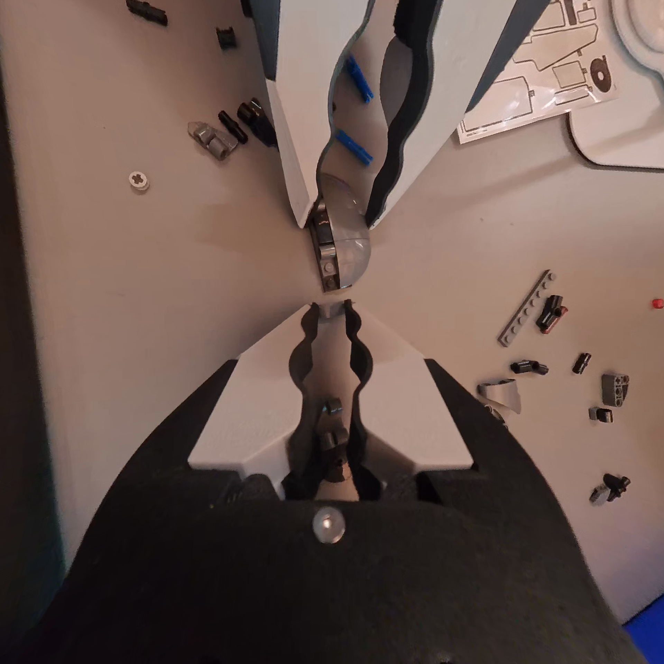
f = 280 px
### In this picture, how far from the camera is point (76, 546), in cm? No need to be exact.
around 13cm

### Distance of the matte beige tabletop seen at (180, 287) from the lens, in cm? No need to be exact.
around 14cm

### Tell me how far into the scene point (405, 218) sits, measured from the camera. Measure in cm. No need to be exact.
around 17cm

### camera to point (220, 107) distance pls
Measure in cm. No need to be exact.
around 14cm

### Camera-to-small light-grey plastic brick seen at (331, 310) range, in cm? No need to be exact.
around 16cm

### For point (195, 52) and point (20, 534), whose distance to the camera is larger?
point (195, 52)

